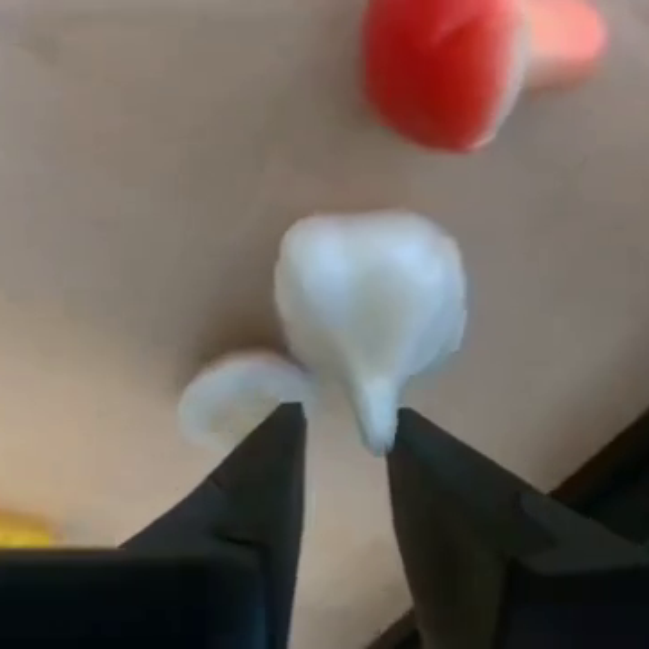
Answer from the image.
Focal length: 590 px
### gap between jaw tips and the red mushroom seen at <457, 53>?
6.5 cm.

